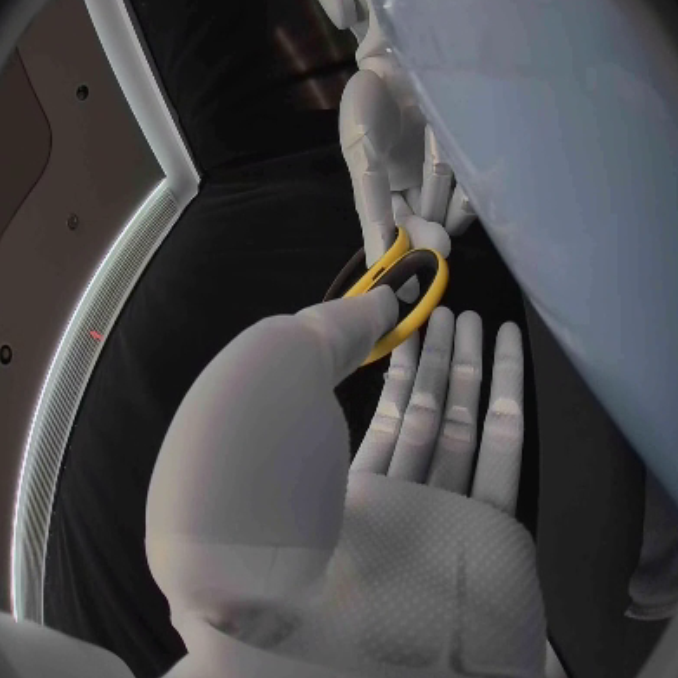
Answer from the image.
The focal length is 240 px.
Q1. Tell me the distance between the spot at <141, 257> and the spot at <467, 281>. Measure in mm. Leave out the unit.
A1. 1522

Q2. distance from camera to the spot at <467, 281>? Measure in mm. Leave out the unit.
A2. 671

Q3. I need to know if the spot at <208, 221> is closer than 500 millimetres to the camera. Write 1 for yes and 0 for no.
A3. 0

Q4. How far from the camera would you say the spot at <141, 257> is? Measure in mm. Leave out the unit.
A4. 992

Q5. So how far is the spot at <203, 210> from the spot at <141, 370>? Measure in mm. Leave out the unit.
A5. 811

